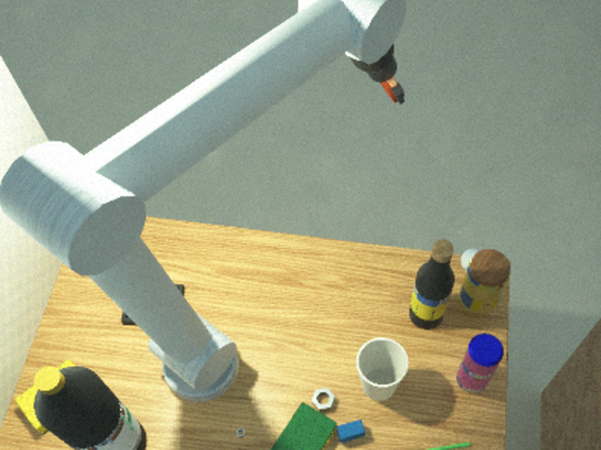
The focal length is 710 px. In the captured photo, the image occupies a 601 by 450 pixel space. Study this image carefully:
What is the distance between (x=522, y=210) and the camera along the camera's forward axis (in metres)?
2.13

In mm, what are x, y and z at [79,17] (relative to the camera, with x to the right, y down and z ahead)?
(-779, -736, 2637)

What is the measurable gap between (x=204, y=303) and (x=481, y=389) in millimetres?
491

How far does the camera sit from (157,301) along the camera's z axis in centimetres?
86.2

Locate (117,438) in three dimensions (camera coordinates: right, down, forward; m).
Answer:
(-0.252, 0.298, 1.003)

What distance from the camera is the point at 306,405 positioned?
1115 millimetres

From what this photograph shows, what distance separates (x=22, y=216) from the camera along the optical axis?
0.68 meters

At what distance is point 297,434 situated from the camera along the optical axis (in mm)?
1092

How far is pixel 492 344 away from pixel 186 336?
1.458ft

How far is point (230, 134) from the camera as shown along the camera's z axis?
772mm

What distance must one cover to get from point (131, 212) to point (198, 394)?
0.52 metres

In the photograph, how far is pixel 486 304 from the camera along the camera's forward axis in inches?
46.03

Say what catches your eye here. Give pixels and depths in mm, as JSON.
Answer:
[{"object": "sponge", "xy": [302, 443], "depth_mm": 1084}]

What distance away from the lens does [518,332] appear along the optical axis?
193.1cm
